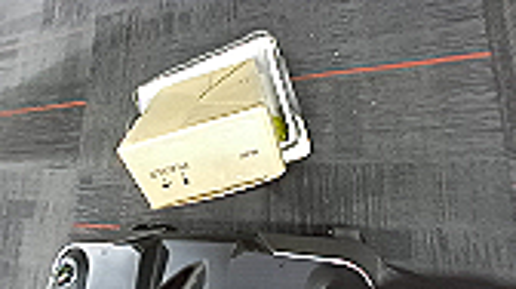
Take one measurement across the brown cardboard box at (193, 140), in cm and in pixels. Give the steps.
True size ≈ 24.9 cm
Edges: (128, 163), (268, 116)
Size in the image = √((268 − 128)² + (163 − 116)²) = 148 px
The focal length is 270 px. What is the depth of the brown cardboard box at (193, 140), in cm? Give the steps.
Depth = focal length × true size ÷ size in the image = 270 × 24.9 ÷ 148 = 45.4 cm
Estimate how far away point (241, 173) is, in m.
0.48
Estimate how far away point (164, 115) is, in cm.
53.4
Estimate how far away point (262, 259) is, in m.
0.44
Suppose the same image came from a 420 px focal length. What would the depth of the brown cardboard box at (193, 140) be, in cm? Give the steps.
Depth = focal length × true size ÷ size in the image = 420 × 24.9 ÷ 148 = 70.7 cm
